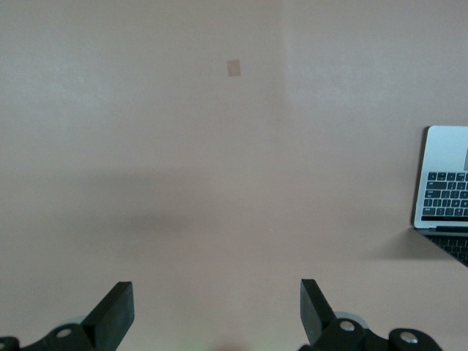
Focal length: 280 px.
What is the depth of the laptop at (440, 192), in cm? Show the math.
Real size: about 23.1 cm
Opposite edges: (440, 126), (440, 246)
Size in the image = 246 - 126 = 120 px
Depth = focal length * real size / size in the image = 280 * 23.1 / 120 = 53.9 cm
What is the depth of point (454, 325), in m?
0.635
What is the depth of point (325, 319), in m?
0.113
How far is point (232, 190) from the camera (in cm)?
57.5
